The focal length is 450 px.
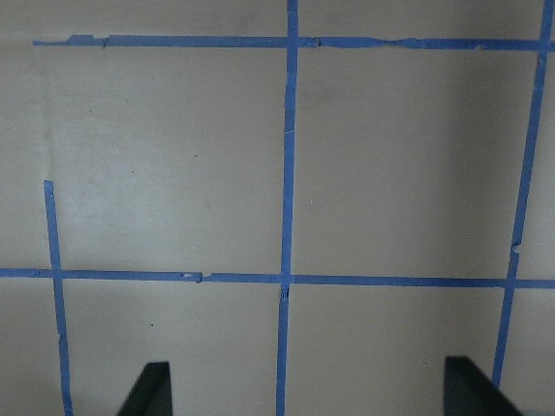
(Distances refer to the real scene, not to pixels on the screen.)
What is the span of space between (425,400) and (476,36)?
1.283ft

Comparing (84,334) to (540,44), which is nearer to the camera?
(540,44)

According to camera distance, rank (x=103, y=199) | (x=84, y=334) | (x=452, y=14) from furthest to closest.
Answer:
(x=84, y=334) → (x=103, y=199) → (x=452, y=14)

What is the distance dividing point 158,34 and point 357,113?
0.679 ft

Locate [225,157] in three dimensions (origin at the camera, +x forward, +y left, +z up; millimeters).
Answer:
(454, 53, 51)

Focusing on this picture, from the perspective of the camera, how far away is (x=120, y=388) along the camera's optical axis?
0.51 m

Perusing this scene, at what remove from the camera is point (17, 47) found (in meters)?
0.43

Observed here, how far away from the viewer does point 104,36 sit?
0.43 metres

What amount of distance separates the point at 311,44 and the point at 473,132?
180mm

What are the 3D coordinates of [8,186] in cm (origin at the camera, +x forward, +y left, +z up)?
(46.2, 27.9, 2.3)

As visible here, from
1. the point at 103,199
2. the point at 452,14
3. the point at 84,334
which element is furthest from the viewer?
the point at 84,334

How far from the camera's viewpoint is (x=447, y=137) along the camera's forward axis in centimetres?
44.8

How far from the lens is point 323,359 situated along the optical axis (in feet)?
1.65

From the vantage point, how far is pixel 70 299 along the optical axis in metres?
0.49

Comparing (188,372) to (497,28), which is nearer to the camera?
(497,28)

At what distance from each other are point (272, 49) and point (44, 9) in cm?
22.1

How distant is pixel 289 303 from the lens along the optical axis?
488 millimetres

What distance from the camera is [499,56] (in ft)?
1.41

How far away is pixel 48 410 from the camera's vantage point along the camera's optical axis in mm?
521

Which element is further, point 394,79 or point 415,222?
point 415,222

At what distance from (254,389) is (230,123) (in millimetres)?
299

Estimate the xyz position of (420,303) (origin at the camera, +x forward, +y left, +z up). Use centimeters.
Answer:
(48.7, -15.4, -10.3)

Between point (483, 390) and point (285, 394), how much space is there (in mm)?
426
